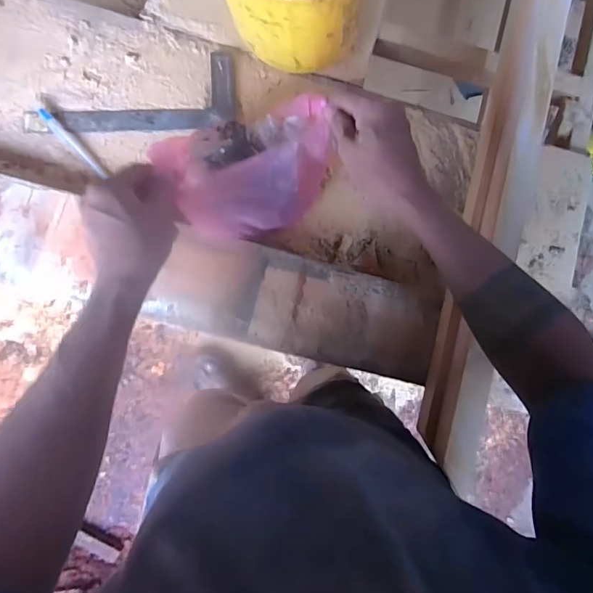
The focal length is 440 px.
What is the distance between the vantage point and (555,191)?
0.548 m

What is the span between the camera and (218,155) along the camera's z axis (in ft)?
1.602

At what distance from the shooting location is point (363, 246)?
1.851ft

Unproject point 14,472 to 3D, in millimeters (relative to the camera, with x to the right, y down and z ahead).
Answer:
(-183, 115, 353)

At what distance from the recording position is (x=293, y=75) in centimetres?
54.6

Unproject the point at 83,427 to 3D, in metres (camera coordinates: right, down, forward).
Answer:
(-0.155, 0.097, 0.388)

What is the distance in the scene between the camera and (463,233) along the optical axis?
1.208 feet

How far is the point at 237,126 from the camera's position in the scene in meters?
0.506

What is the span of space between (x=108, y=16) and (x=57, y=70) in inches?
3.82

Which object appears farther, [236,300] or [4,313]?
[4,313]

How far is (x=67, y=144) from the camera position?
0.592 metres

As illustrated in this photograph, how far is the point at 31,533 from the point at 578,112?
0.762 metres

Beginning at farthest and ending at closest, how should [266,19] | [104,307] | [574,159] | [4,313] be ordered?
1. [4,313]
2. [574,159]
3. [266,19]
4. [104,307]

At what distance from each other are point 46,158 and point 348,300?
0.409m

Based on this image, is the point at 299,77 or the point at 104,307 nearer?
the point at 104,307

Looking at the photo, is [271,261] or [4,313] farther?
[4,313]

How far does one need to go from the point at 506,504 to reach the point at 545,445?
115 millimetres

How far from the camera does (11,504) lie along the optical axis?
351mm

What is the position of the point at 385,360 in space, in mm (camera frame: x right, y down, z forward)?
(117, 77, 543)

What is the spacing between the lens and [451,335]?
49.2 centimetres

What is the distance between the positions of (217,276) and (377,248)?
202 mm

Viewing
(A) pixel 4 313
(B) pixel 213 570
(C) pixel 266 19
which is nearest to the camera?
(B) pixel 213 570

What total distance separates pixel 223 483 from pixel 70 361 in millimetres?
146
